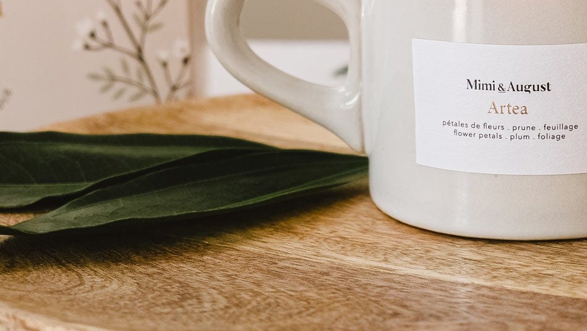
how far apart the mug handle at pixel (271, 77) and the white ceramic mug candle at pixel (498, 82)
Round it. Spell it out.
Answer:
Nine centimetres
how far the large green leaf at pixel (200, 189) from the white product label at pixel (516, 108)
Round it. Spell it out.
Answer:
Nine centimetres
